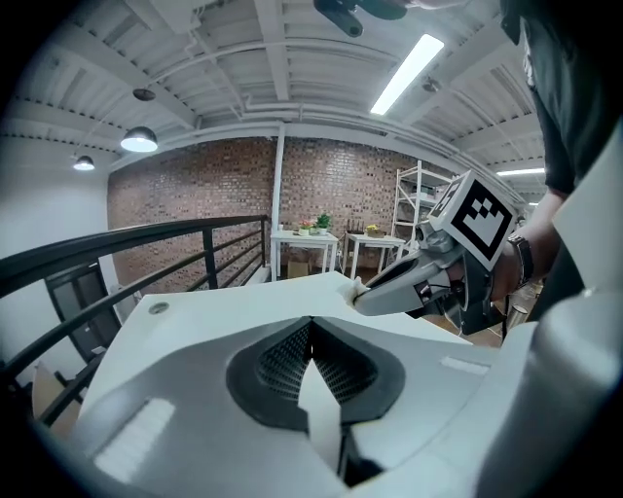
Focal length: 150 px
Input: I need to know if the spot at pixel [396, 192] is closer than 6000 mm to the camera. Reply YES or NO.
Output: YES
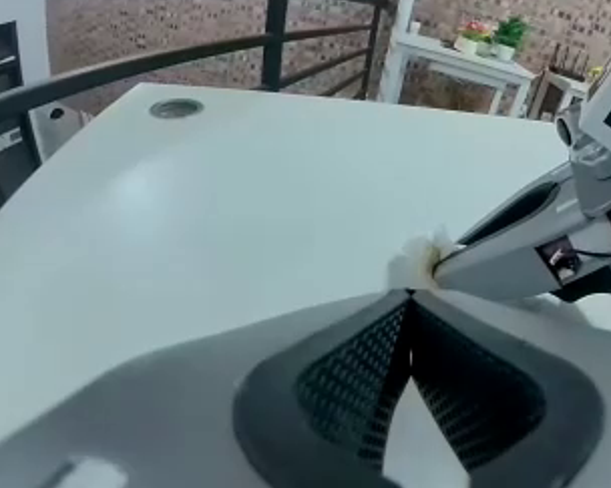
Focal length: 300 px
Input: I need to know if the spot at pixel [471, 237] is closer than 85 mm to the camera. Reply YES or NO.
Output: NO
